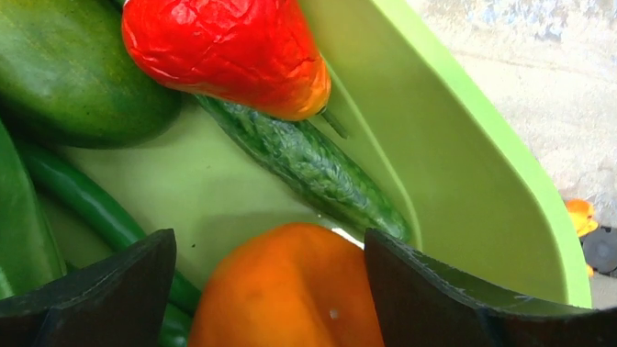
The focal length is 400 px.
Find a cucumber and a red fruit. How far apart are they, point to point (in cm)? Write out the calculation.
Cucumber: at (305, 162), depth: about 14.3 cm
Red fruit: at (222, 19), depth: about 9.4 cm
Gap in the image plane: about 4.3 cm
Depth gap = 14.3 - 9.4 = 4.9 cm
Straight-line distance = sqrt(gap in the image plane^2 + depth gap^2) = sqrt(4.3^2 + 4.9^2) = 6.5 cm
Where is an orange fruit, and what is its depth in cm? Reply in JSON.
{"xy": [291, 304], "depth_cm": 11.4}
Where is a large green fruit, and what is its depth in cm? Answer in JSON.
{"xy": [43, 61], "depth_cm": 11.9}
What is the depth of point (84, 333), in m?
0.08
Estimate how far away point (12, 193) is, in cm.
11.3
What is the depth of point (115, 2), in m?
0.14
